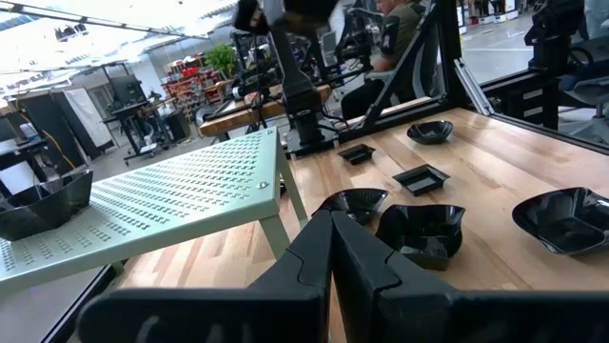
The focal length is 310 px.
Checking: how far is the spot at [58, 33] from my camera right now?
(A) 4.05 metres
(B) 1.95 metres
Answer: (A) 4.05 metres
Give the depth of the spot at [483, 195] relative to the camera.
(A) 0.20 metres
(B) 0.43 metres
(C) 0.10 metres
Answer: (B) 0.43 metres
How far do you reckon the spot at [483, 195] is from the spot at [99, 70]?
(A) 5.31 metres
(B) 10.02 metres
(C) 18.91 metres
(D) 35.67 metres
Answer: (A) 5.31 metres
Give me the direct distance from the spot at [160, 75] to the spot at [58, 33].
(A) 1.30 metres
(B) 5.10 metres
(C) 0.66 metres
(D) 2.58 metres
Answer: (A) 1.30 metres
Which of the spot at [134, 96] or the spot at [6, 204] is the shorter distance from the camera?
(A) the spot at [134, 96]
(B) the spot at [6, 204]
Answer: (B) the spot at [6, 204]
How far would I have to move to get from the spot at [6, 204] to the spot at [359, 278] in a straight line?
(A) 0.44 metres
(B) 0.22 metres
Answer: (A) 0.44 metres
